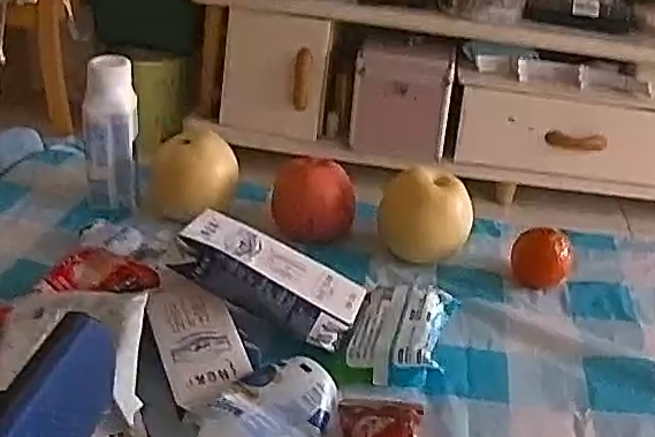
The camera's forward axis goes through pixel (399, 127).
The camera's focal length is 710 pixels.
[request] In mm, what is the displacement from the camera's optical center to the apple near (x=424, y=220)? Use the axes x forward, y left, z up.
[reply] (568, -13, -82)
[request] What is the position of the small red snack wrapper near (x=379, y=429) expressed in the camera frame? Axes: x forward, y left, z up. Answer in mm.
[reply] (368, 16, -173)
